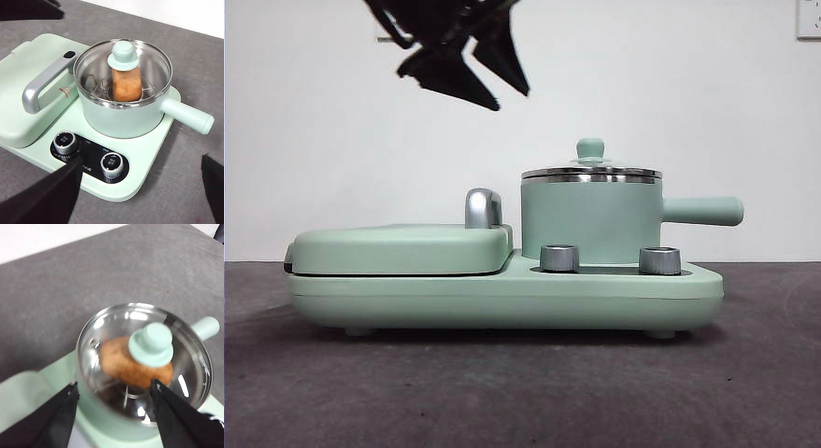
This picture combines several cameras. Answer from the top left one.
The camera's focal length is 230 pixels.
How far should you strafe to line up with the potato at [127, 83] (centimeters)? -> Left: 2.4 centimeters.
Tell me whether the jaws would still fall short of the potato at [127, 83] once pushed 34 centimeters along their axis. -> No.
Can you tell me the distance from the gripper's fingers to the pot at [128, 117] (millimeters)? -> 221 millimeters.
